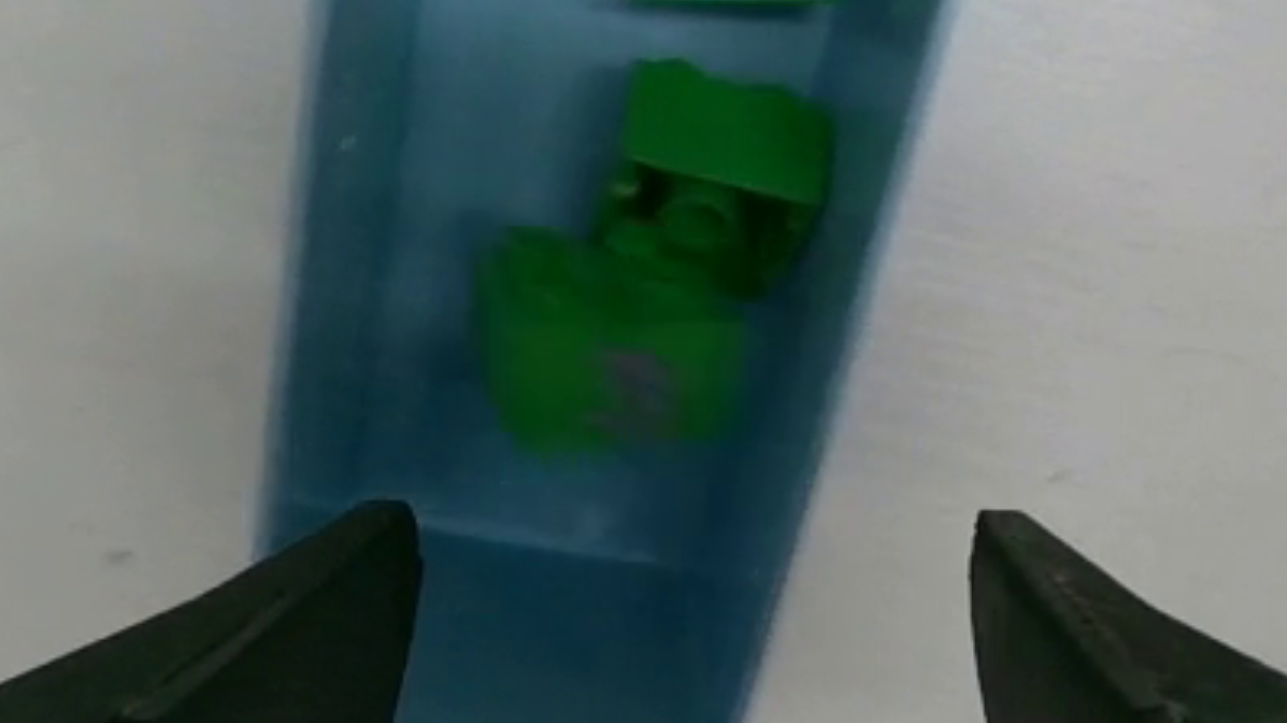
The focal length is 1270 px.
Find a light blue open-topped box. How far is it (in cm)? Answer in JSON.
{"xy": [598, 605], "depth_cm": 23.9}
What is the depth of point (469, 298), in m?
0.231
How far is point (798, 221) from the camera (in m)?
0.198
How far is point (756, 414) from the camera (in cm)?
21.9
